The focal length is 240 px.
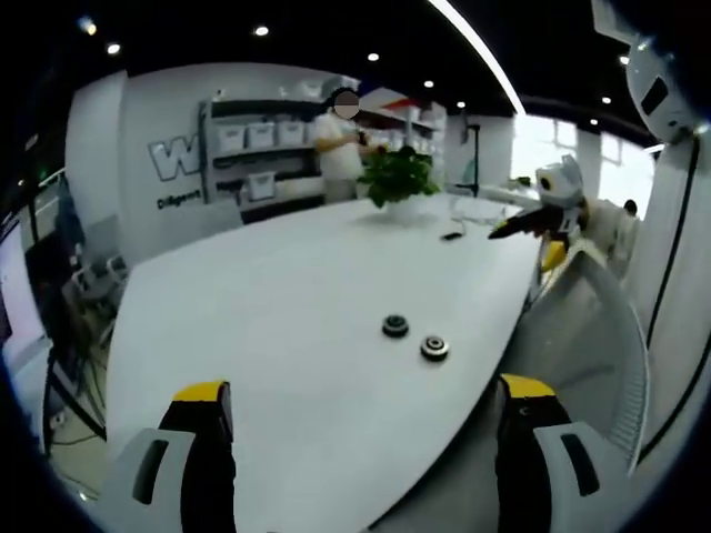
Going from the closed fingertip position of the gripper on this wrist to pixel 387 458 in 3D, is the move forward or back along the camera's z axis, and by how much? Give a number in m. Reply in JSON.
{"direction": "forward", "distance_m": 0.080}

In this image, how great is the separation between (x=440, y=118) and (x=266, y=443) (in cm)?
515.3

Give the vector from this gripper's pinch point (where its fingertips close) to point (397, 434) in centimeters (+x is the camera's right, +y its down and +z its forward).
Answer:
(3.9, 12.7, 10.7)

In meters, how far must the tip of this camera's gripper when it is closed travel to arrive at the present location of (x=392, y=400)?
0.188

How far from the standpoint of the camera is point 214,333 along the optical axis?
376mm

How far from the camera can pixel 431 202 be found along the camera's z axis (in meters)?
1.508

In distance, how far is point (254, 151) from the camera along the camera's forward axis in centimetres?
182.0

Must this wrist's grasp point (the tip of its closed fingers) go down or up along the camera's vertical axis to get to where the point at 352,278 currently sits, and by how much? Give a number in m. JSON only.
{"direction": "up", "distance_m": 0.045}

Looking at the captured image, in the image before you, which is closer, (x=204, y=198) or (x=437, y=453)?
(x=437, y=453)

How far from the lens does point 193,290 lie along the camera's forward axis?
52.1cm

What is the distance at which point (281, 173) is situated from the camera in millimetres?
2652

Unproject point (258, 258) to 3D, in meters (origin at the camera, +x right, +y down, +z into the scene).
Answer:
(-0.324, -0.046, 0.701)

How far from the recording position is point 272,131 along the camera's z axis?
6.218 feet

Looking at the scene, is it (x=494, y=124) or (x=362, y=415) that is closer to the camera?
(x=362, y=415)

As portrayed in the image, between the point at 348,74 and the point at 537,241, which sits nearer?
the point at 537,241

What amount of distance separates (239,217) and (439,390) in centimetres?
129.7

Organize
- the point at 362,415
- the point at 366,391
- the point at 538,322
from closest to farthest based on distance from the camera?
1. the point at 362,415
2. the point at 366,391
3. the point at 538,322

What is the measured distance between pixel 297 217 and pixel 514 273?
103.4 centimetres

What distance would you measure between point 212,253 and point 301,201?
226.5cm

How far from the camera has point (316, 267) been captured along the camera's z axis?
0.628 meters

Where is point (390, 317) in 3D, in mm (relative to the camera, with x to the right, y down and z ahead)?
(51, 76, 395)

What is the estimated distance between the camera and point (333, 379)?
0.302m

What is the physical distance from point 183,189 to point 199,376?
2.517 meters

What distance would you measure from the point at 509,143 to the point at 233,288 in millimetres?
5572

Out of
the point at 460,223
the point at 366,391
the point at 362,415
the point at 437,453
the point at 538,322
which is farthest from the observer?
the point at 460,223

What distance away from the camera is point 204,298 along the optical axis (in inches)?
19.16

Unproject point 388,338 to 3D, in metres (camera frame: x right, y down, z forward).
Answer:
(0.046, 0.107, 0.375)
